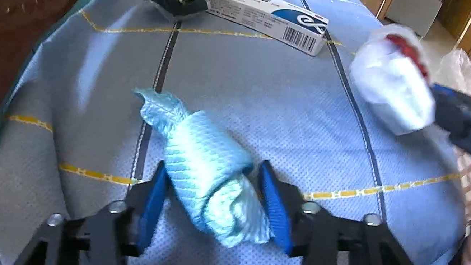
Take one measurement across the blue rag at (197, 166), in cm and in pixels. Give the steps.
True span: about 4.0 cm
Endpoints: (170, 179), (243, 147)
Apparent span = sqrt((243 - 170)^2 + (179 - 147)^2) = 80 px
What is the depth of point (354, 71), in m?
0.116
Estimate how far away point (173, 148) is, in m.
0.107
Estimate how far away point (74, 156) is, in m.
0.126
